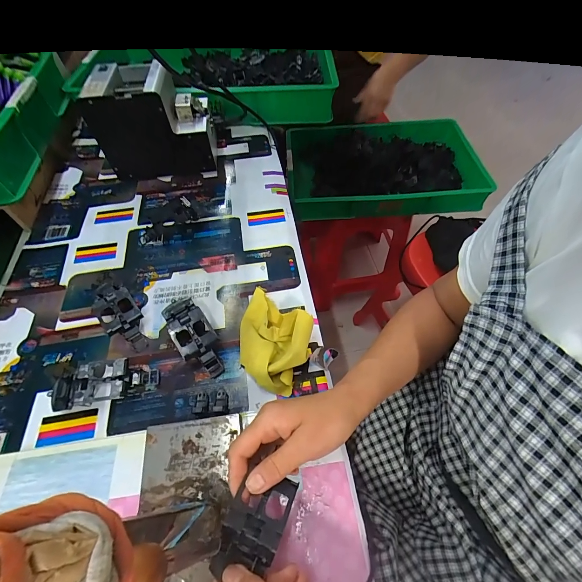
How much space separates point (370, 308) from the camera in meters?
1.234

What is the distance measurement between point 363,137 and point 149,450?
931mm

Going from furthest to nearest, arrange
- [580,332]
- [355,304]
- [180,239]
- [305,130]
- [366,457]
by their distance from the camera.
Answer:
[355,304] > [305,130] > [180,239] > [366,457] > [580,332]

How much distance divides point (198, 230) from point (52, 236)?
230 millimetres

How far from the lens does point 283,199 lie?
53.1cm

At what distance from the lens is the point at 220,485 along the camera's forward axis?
11.63 inches

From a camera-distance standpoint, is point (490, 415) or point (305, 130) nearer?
point (490, 415)

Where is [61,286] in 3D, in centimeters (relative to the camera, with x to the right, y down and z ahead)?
(-33.0, -0.6, 43.4)

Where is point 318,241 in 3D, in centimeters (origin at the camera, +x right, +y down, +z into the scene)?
(11.7, -21.4, 129.8)

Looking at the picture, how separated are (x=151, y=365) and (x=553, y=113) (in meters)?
1.463

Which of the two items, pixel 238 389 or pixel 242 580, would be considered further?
pixel 238 389

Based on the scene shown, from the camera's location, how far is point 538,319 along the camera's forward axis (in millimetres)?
216

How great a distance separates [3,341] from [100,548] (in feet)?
1.375

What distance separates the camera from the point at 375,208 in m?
0.800

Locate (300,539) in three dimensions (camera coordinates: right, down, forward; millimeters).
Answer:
(8, 229, 277)

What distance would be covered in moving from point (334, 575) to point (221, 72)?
0.887 metres

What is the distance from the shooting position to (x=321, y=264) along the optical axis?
1415 millimetres

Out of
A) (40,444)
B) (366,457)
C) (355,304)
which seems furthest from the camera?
(355,304)

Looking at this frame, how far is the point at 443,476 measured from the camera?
0.377m

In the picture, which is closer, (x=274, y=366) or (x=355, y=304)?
(x=274, y=366)

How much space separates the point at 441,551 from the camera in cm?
32.9

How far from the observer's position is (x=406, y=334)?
351 millimetres

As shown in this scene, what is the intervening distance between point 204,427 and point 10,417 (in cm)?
22.8
